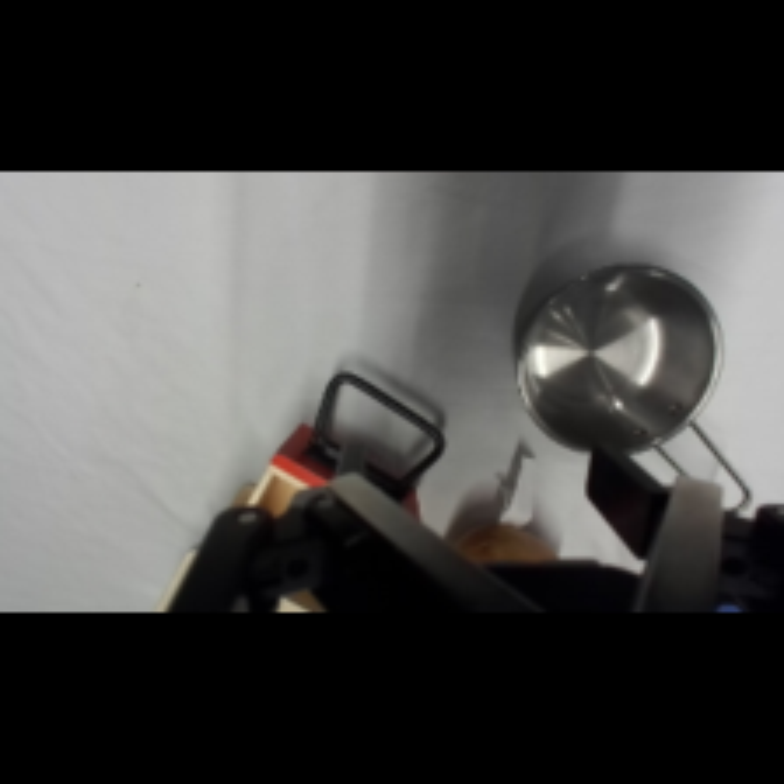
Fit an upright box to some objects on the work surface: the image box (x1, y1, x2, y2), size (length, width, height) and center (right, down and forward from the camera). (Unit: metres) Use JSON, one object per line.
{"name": "stainless steel pot", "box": [518, 266, 752, 508], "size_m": [0.188, 0.141, 0.028], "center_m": [0.198, -0.016, 0.327]}

